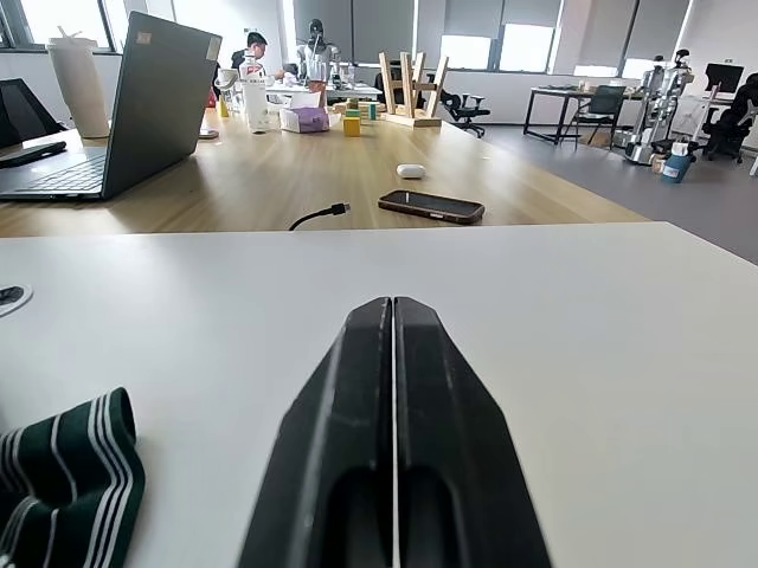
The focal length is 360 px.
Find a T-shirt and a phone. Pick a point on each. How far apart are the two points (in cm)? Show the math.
T-shirt: at (59, 473), depth ≈ 15.1 cm
Phone: at (432, 208), depth ≈ 51.8 cm
Offset across the image ≈ 29.2 cm
Depth offset = 51.8 − 15.1 = 36.7 cm
Total distance = √(offset across the image² + depth offset²) = √(29.2² + 36.7²) = 46.9 cm
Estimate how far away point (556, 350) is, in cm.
25.2
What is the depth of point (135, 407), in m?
0.194
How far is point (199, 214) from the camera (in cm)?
47.8
